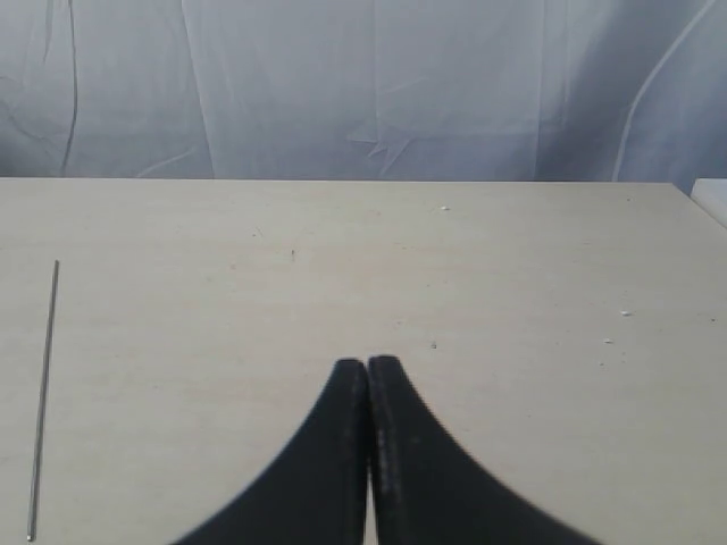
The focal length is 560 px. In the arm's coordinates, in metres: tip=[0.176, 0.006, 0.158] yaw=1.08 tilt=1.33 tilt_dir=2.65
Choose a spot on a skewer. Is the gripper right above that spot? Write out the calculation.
Skewer: at (42, 397)
Where the gripper would land: below the image
Gap right in the image ~ -0.212 m
Gap up in the image ~ 0.187 m
Image right, in the arm's axes = (cos(yaw), sin(yaw)) = (cos(1.08), sin(1.08)) = (0.471, 0.882)
Image up, in the arm's axes = (-sin(yaw), cos(yaw)) = (-0.882, 0.471)
Move = gap right * image right + gap up * image up = -0.212 * (0.471, 0.882) + 0.187 * (-0.882, 0.471) = (-0.265, -0.099) m
Goal = tip + move = (0.176, 0.006) + (-0.265, -0.099) = (-0.089, -0.093) m
Distance to move = sqrt((-0.265)**2 + (-0.099)**2) = 0.283 m
Lined up (within 0.02 m)? 0.283 >= 0.02, so no
